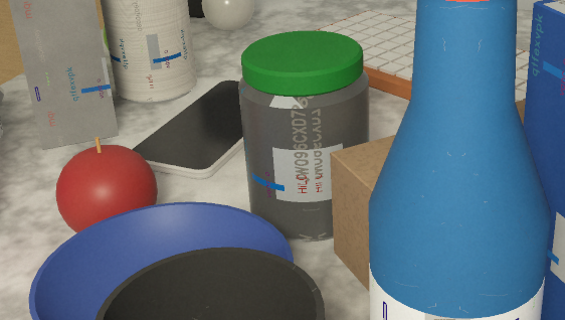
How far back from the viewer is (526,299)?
0.254m

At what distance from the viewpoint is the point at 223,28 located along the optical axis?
83.8 cm

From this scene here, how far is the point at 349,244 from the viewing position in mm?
455

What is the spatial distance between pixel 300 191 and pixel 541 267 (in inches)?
8.93

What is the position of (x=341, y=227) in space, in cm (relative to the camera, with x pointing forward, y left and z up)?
(46.0, -3.4, -4.0)

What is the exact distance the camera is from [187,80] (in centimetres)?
69.7

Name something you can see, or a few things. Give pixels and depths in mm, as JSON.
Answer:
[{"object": "can", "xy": [148, 31], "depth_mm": 658}, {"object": "bottle", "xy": [460, 175], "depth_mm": 236}, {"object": "ball", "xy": [228, 3], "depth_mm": 815}]

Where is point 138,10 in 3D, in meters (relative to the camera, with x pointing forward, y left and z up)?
(0.648, 0.119, 0.123)

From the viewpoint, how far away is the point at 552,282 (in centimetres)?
31.0

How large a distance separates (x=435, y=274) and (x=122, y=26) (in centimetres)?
47.5

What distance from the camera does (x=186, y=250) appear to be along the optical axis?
1.564 ft

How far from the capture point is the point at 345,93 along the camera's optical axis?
1.479 ft

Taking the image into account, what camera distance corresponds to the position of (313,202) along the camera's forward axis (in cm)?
47.3
